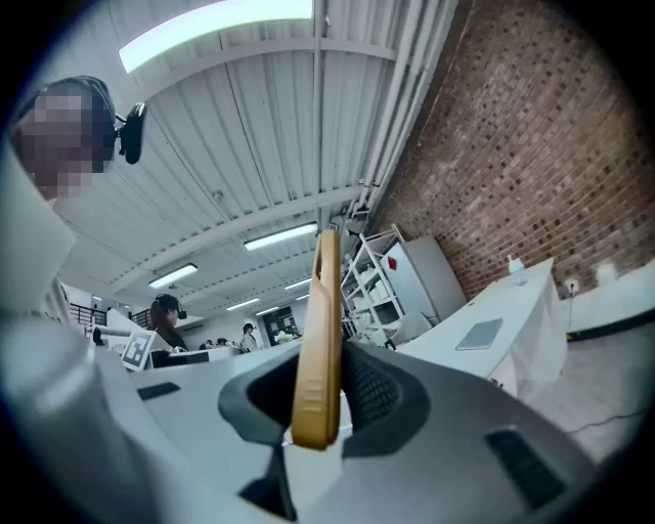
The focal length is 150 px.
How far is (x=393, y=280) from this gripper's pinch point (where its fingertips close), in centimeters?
199.6

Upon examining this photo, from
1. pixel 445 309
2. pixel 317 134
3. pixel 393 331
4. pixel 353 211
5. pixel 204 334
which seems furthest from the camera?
pixel 204 334

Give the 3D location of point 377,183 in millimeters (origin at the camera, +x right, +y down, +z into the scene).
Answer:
(747, -1225, 2114)

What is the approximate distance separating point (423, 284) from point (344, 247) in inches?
111.90

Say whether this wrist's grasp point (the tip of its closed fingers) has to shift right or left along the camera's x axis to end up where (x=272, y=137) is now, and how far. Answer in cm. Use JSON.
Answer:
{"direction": "left", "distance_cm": 61.9}

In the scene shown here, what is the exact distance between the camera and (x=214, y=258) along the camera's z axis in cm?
294.3

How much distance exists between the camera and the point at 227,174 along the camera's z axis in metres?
1.59

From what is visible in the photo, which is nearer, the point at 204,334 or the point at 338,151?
the point at 338,151

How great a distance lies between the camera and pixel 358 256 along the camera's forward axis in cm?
270.7

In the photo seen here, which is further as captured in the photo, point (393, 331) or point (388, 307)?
point (388, 307)

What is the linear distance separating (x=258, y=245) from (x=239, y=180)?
41.71 inches

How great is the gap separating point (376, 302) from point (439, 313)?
4.608 ft

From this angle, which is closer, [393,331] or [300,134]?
[300,134]

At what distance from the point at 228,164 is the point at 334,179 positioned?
1.58 metres

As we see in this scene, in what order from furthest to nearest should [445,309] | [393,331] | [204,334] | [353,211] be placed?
[204,334], [353,211], [393,331], [445,309]

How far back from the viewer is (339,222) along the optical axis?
3.10 meters

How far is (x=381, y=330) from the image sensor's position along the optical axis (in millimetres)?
2734

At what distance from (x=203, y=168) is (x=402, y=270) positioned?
264.4cm

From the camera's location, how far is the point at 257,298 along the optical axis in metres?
4.88

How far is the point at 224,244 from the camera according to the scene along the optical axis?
2703 mm

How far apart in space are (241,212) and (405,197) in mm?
2554

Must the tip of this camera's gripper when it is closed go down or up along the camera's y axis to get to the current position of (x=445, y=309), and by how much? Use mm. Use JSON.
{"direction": "down", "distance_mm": 418}

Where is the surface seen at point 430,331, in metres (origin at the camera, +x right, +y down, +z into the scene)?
(0.700, 0.452, 0.892)

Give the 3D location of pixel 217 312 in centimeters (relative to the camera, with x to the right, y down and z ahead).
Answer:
(-393.9, 171.4, 471.6)

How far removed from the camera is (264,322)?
505.8 cm

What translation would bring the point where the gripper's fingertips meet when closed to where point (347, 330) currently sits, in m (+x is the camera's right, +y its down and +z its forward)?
(0.792, 2.530, 5.701)

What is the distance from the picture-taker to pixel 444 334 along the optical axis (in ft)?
2.42
